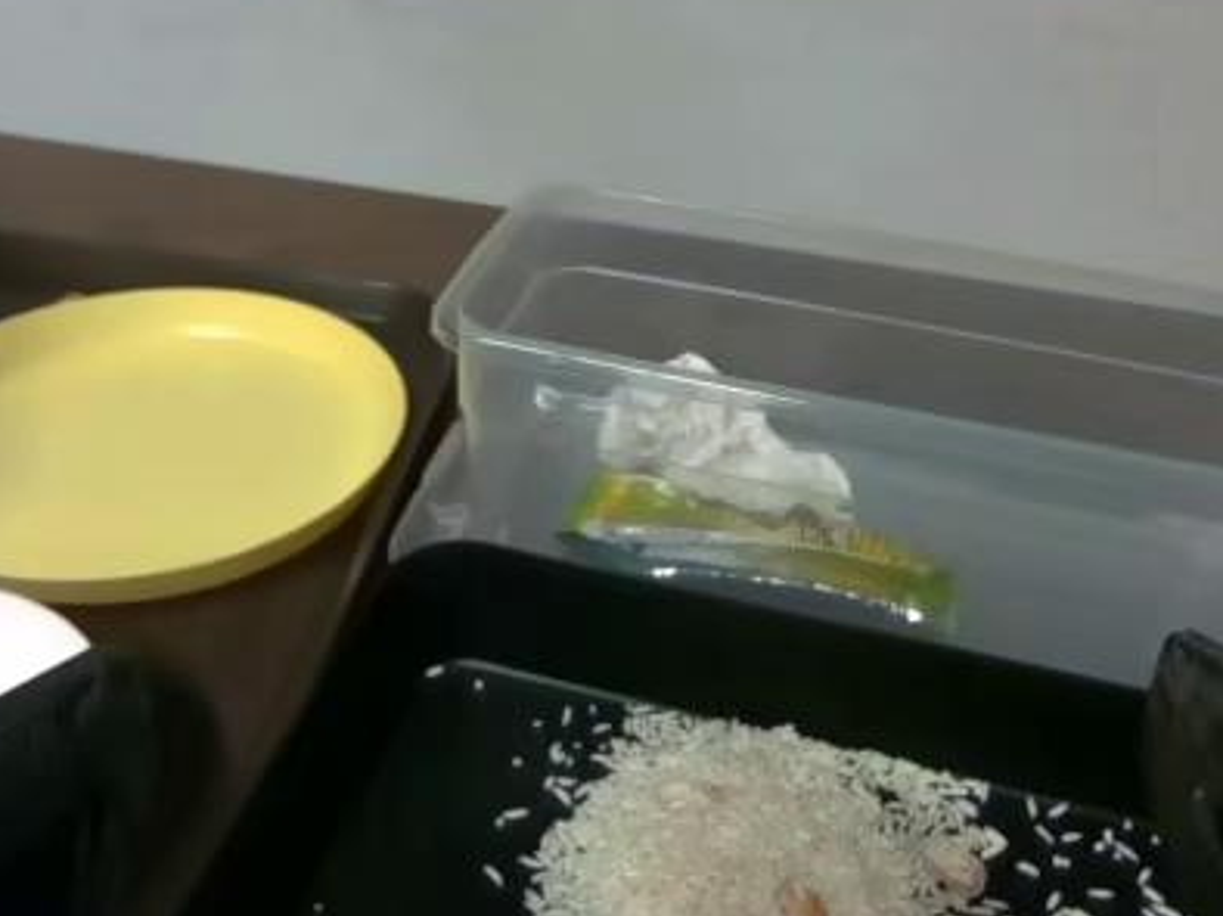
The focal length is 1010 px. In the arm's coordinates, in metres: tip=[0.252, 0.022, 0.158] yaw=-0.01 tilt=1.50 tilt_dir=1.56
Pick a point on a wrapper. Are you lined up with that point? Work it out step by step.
Wrapper: pixel (755, 544)
Spot straight below the gripper: below the picture
Gap right in the picture ~ 0.054 m
Gap up in the picture ~ 0.206 m
Picture right, in the arm's axes = (cos(yaw), sin(yaw)) = (cos(-0.01), sin(-0.01)) = (1.000, -0.010)
Picture up, in the arm's axes = (-sin(yaw), cos(yaw)) = (0.010, 1.000)
Move = gap right * picture right + gap up * picture up = 0.054 * (1.000, -0.010) + 0.206 * (0.010, 1.000) = (0.056, 0.205) m
Goal = tip + move = (0.252, 0.022) + (0.056, 0.205) = (0.308, 0.227) m
Length of the move = sqrt(0.056**2 + 0.205**2) = 0.213 m
Lined up (within 0.02 m)? 0.213 >= 0.02, so no
